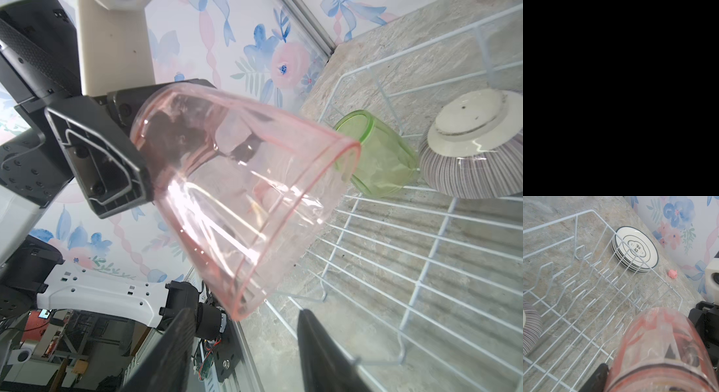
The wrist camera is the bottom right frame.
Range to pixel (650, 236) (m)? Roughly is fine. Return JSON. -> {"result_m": 0.66}
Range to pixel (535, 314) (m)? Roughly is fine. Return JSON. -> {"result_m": 0.29}
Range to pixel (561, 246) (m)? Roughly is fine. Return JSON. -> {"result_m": 0.44}
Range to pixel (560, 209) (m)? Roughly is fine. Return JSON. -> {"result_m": 0.49}
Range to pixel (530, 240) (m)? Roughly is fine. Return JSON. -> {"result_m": 0.41}
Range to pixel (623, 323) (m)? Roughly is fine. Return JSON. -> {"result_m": 0.41}
